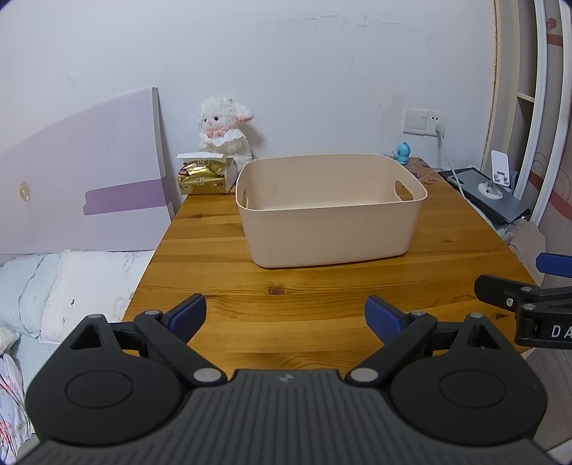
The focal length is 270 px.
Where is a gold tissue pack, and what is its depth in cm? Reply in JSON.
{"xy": [205, 171], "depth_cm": 63.9}
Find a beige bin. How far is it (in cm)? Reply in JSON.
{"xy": [308, 210], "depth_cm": 34.4}
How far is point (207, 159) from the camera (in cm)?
64.8
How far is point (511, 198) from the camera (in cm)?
66.3
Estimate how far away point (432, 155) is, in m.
0.838
